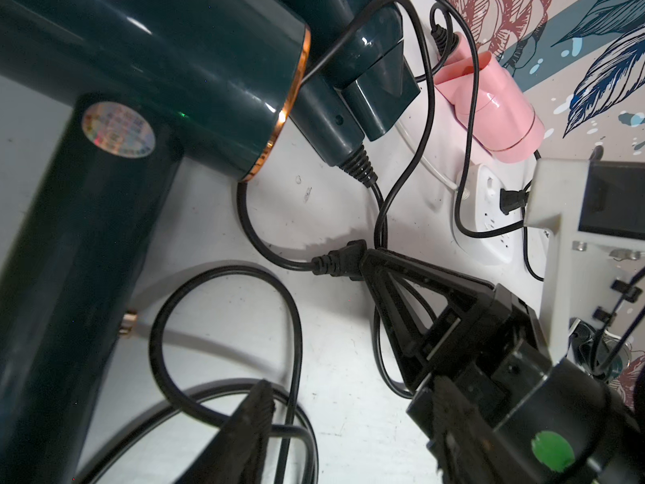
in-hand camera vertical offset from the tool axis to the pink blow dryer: Up 1.9 inches
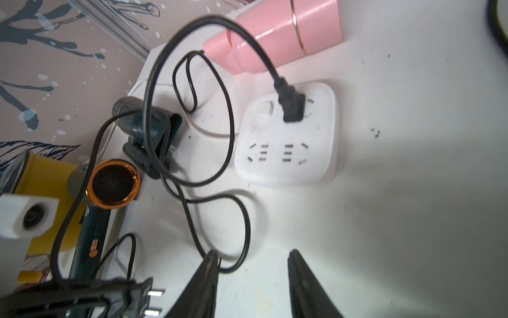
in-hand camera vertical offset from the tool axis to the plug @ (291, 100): Up 2.4 inches
